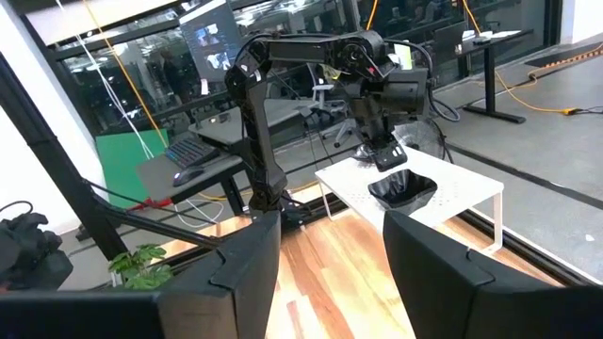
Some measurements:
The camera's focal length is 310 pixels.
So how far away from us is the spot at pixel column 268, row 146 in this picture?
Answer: About 68.7cm.
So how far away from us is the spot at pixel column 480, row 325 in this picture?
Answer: About 5.7cm.
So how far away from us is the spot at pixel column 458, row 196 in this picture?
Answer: About 50.7cm.
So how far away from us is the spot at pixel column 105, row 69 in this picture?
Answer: About 348.0cm.
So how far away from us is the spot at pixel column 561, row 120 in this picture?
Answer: About 268.7cm.
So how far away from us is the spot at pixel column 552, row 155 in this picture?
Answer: About 225.4cm.
